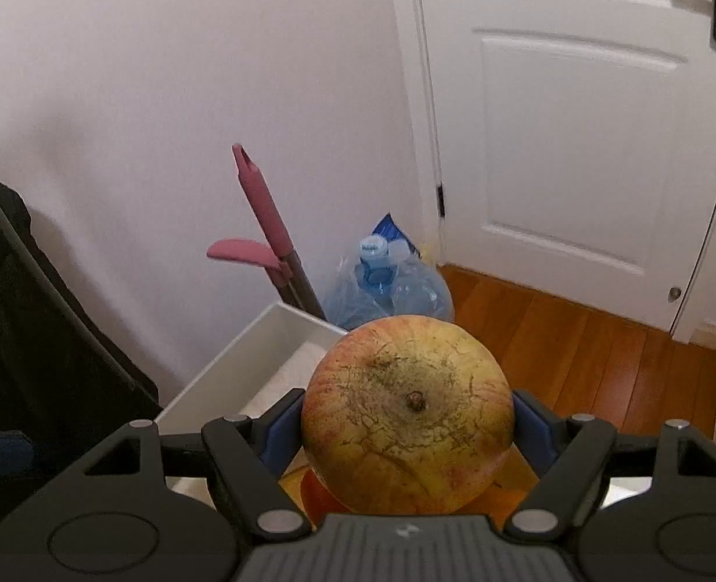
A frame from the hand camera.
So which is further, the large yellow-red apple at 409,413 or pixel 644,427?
pixel 644,427
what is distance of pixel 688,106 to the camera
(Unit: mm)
approx. 636 mm
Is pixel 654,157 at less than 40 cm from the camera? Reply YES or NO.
NO
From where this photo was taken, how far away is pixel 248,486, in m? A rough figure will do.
approx. 0.07 m
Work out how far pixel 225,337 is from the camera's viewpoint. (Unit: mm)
approx. 839 mm
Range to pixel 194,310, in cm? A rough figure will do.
approx. 76 cm
